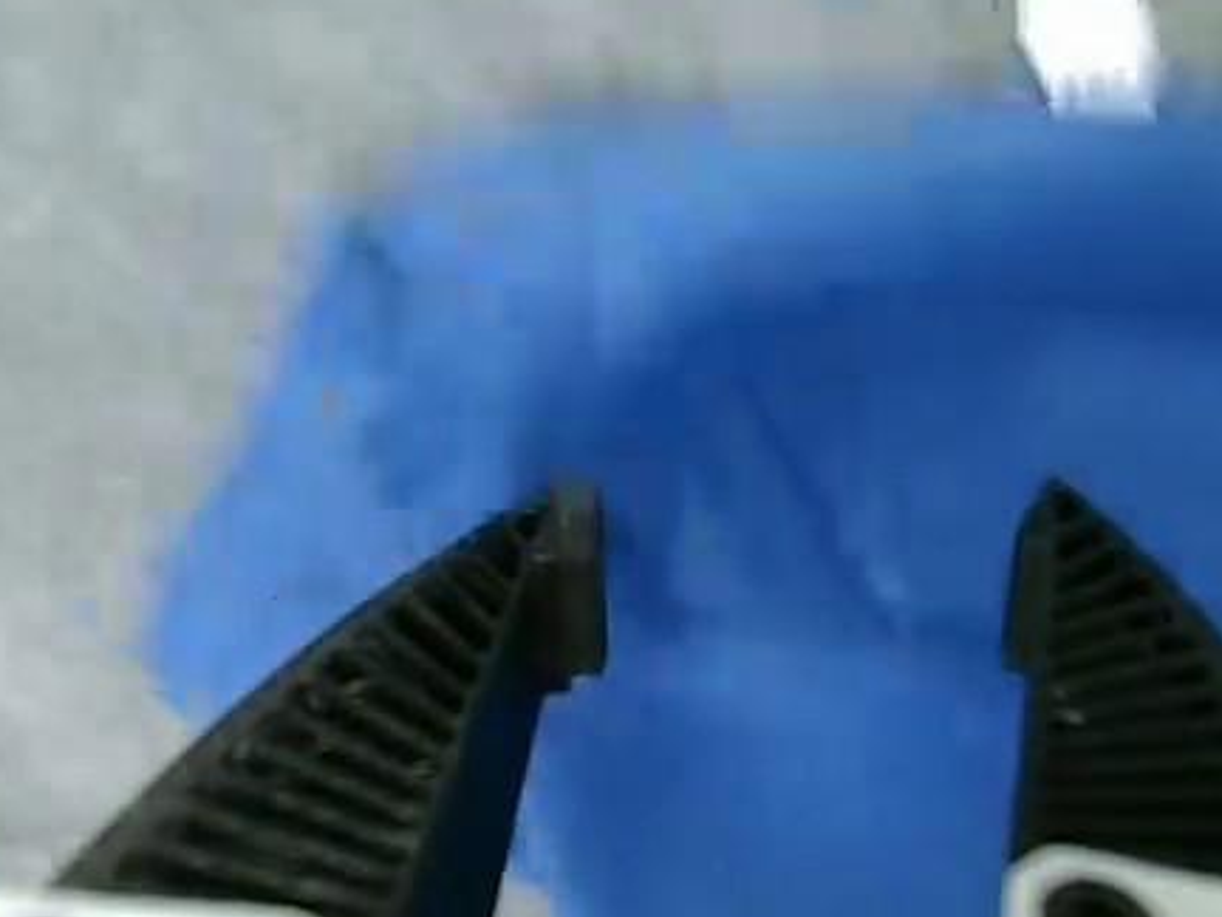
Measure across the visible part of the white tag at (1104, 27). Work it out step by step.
Actual size ≈ 1.7 cm
Edges: (1025, 54), (1148, 13)
Size in the image = sqrt((1148 - 1025)^2 + (54 - 13)^2) = 130 px
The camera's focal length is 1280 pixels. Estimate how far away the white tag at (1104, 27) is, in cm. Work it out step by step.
Depth = focal length * actual size / size in the image = 1280 * 1.7 / 130 = 16.7 cm
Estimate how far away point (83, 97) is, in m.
0.162
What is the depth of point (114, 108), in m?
0.162
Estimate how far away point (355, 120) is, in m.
0.163
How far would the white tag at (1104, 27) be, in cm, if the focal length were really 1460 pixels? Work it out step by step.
Depth = focal length * actual size / size in the image = 1460 * 1.7 / 130 = 19.1 cm
